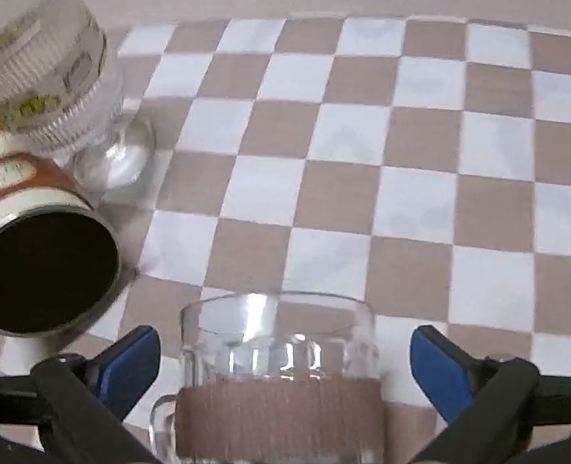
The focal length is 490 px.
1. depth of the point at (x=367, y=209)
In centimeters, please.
~24.0cm
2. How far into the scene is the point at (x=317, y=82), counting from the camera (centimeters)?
~27.8cm
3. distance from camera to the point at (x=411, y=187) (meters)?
~0.239m
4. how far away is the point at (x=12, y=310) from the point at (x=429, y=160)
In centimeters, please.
~22.4cm
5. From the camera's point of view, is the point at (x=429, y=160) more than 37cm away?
Nope
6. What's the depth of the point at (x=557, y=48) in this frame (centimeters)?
~25.3cm
